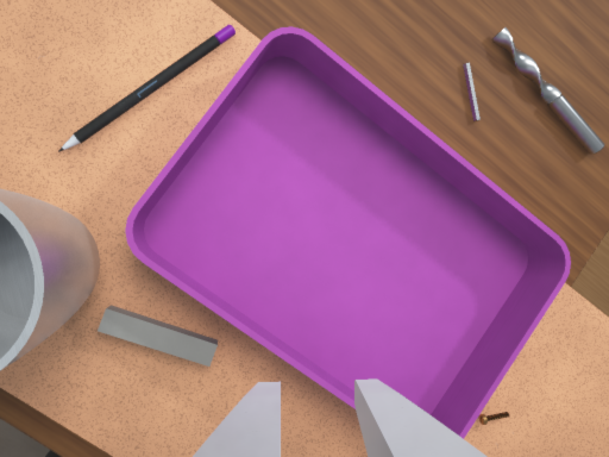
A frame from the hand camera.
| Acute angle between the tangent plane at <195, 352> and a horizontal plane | 0° |
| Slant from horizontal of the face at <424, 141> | 89° |
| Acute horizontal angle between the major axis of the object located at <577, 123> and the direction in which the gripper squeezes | 46° |
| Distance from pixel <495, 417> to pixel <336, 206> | 198 millimeters |
